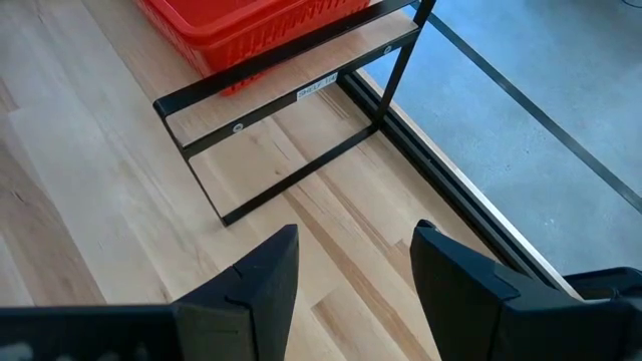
Operator: From the camera's point of view, is the spot at [567, 243] more than 20 in away?
Robot: Yes
Operator: From the camera's point of view, is the spot at [493, 35] more than 160 in away?
Robot: No
Operator: From the camera's point of view, is the spot at [103, 193] more than 30 in away?
Robot: No
Operator: From the camera's point of view, is the spot at [497, 147] more than 77 in away?
Robot: No
Operator: From the camera's point of view, is the spot at [444, 251] more than 1.4 in away?
Robot: Yes
Operator: From the camera's point of view, is the spot at [191, 265] more than 8 in away?
Robot: Yes
Operator: Depth reading at the spot at [153, 161], in inches? No need to be exact.
Robot: 13 in
Operator: how far the spot at [567, 243] from the spot at [191, 265]
(Unit: inches) No need to be exact.
Robot: 58 in
